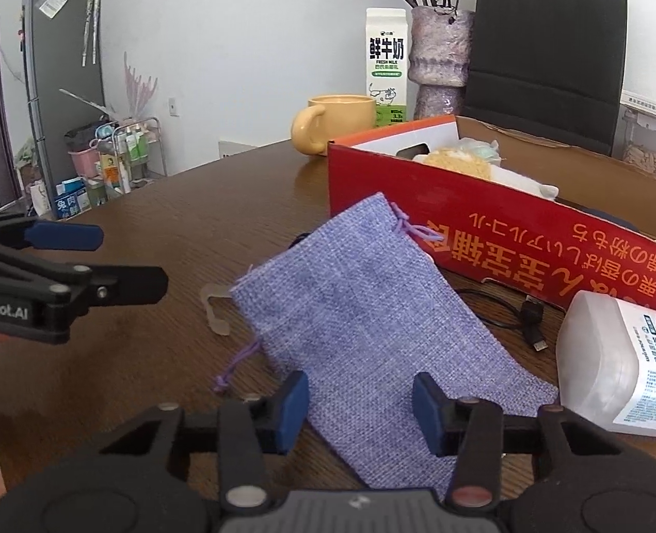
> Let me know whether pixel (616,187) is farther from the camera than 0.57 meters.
no
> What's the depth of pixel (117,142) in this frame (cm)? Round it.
153 centimeters
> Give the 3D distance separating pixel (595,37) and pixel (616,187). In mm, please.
270 millimeters
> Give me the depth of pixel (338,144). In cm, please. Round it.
28 centimeters
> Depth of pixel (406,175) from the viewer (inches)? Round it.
9 inches
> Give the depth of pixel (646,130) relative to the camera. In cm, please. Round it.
38 centimeters
